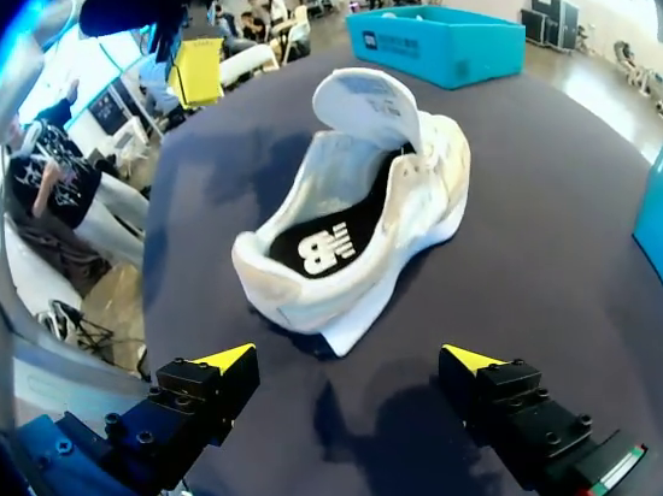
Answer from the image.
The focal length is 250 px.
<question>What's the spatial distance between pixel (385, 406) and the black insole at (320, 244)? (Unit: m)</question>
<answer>roughly 0.141 meters</answer>
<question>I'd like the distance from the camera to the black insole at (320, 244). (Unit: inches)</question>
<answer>roughly 7.6 inches</answer>
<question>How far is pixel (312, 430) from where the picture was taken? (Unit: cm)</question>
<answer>roughly 17.6 centimeters</answer>
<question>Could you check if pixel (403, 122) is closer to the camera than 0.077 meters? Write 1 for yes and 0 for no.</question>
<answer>0</answer>
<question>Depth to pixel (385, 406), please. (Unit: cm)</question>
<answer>roughly 17.3 centimeters</answer>
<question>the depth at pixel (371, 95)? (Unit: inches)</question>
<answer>roughly 5.5 inches</answer>
